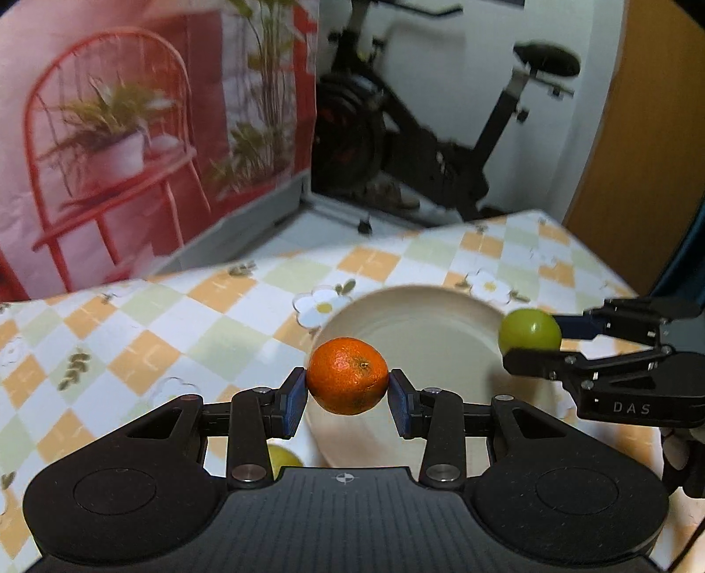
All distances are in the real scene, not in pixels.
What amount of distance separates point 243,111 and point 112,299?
714 mm

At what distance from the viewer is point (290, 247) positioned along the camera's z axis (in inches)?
46.56

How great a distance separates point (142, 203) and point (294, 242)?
63.0 centimetres

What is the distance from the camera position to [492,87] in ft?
3.228

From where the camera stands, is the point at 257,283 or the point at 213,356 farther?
the point at 257,283

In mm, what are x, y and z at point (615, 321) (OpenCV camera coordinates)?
(195, 16, 180)

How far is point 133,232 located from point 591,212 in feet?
3.575

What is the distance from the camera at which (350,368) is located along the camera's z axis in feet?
0.464

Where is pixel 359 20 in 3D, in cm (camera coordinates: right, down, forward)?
(4.4, -94.9, 83.2)

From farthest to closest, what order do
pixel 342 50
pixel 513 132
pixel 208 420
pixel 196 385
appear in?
pixel 513 132 → pixel 342 50 → pixel 196 385 → pixel 208 420

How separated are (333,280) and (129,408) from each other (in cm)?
23.2

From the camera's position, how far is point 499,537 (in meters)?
0.040

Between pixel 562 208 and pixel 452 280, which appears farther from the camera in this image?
pixel 562 208

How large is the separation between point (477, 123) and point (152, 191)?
1170mm

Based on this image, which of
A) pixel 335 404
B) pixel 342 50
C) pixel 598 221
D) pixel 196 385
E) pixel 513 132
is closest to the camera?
pixel 335 404

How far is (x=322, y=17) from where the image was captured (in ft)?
2.854

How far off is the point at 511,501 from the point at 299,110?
1.156 meters

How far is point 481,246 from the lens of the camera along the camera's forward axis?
0.401m

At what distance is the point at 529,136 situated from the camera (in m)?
1.047

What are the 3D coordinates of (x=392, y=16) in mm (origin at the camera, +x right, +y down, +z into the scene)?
(190, -1153, 972)

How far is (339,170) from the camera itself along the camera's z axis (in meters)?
1.252

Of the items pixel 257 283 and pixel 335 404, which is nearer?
pixel 335 404

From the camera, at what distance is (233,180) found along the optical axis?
88.5 centimetres
